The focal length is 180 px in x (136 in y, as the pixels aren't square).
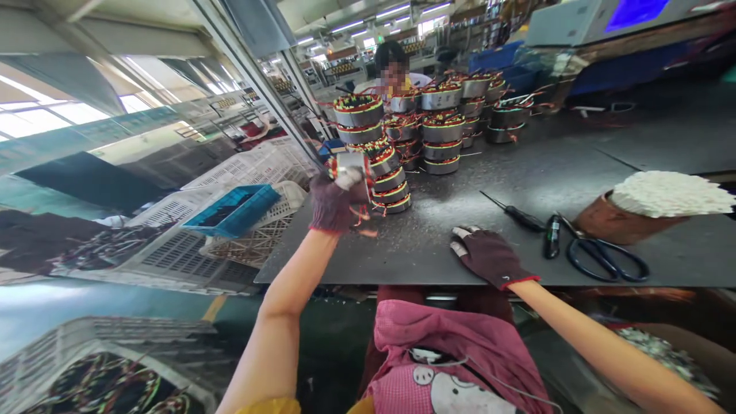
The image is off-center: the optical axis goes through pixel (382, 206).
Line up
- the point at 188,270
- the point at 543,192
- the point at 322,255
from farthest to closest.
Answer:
the point at 188,270
the point at 543,192
the point at 322,255

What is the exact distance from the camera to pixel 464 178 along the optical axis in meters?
0.59

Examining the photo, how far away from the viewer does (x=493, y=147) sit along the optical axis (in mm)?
703

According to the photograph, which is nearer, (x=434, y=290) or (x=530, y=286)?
(x=530, y=286)

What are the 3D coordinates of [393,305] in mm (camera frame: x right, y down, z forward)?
(32, 370, 505)

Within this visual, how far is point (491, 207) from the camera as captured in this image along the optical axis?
1.585 feet

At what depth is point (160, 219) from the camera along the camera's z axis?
109.5cm

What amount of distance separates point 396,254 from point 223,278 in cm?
114.3

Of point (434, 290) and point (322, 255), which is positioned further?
point (434, 290)

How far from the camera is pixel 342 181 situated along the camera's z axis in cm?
24.6

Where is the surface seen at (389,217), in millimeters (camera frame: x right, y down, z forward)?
(22, 46, 525)

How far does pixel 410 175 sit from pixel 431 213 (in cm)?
26.0

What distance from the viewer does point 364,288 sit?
86.5 centimetres

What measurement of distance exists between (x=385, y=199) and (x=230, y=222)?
1.761ft

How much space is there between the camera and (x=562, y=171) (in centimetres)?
53.5

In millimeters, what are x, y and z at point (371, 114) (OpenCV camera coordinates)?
(-25, -282, 419)

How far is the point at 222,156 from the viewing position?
350.3 cm

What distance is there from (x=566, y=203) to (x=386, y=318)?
1.949ft

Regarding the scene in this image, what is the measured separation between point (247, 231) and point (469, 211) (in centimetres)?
77.0

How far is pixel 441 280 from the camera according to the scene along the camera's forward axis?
0.35 metres

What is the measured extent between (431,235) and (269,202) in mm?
650

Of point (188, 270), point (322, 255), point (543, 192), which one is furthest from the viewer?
point (188, 270)

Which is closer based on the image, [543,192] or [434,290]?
[543,192]
